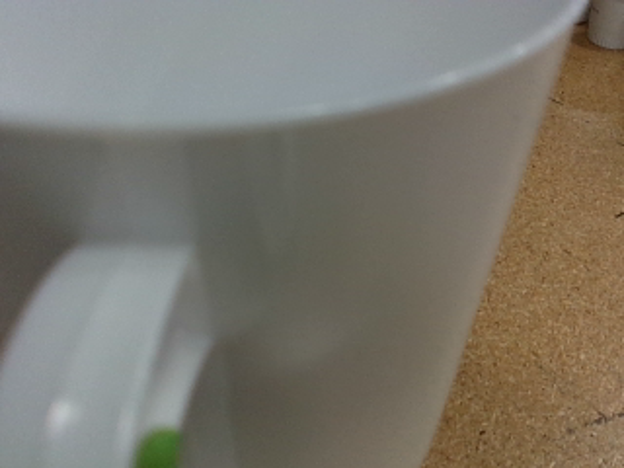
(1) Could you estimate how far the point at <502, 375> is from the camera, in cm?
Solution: 24.4 cm
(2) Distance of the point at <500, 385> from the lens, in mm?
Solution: 241 mm
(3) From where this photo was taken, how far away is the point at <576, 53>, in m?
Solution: 0.440 m
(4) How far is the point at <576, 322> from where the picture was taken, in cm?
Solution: 26.3 cm
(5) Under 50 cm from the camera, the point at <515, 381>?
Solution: yes
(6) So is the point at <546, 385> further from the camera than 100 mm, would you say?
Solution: yes
